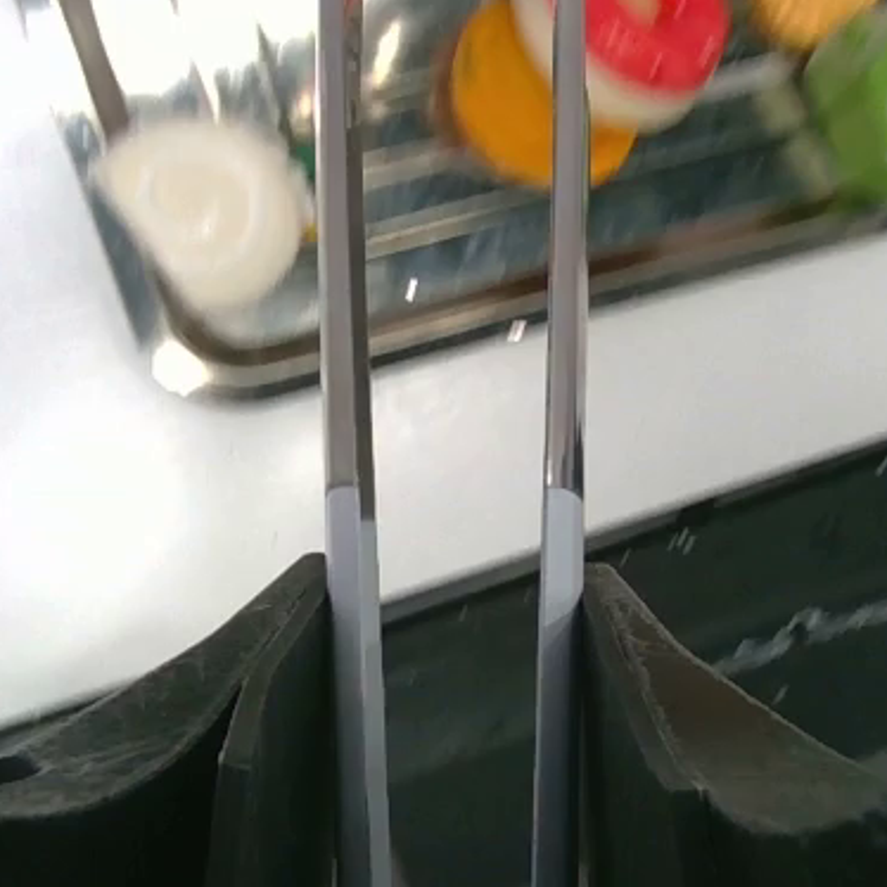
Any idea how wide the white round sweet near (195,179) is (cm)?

For the white round sweet near (195,179), the width is 5.0 centimeters.

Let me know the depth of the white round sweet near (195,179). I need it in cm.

The white round sweet near (195,179) lies at roughly 29.5 centimeters from the camera.

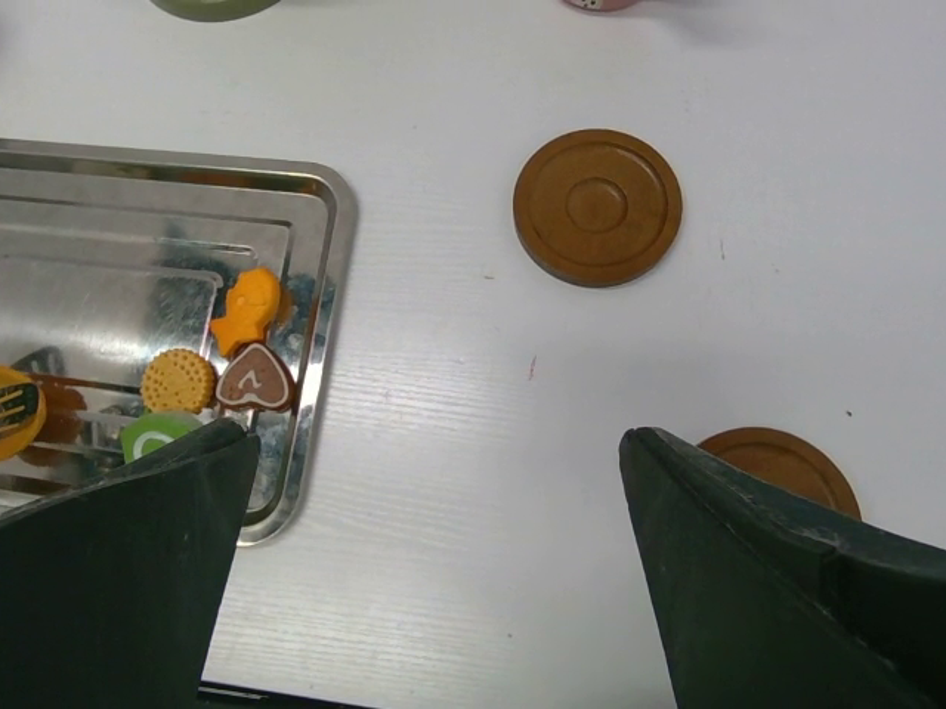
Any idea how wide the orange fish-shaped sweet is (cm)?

For the orange fish-shaped sweet, the width is 3.4 centimeters.

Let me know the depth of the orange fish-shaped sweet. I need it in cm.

The orange fish-shaped sweet lies at roughly 41.4 centimeters from the camera.

